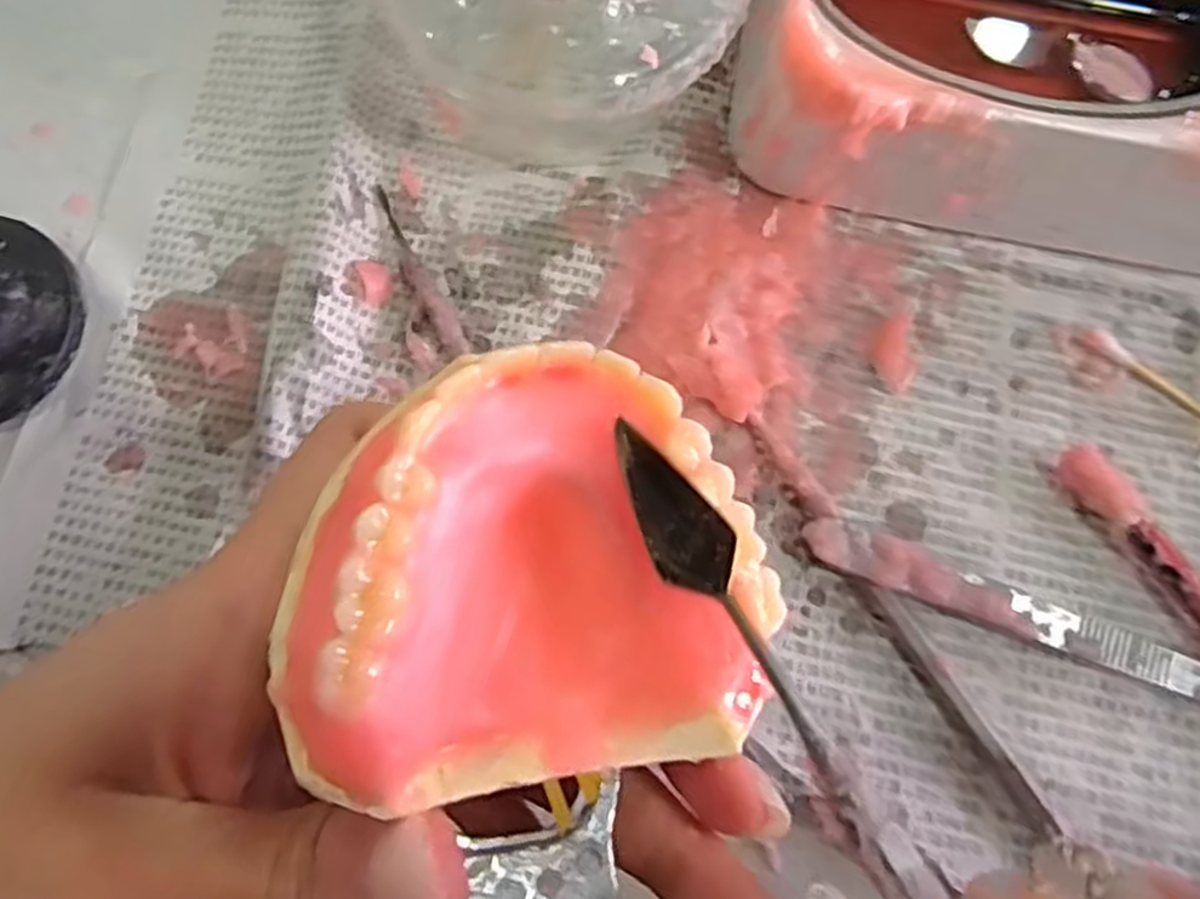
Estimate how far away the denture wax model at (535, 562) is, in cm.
12.1
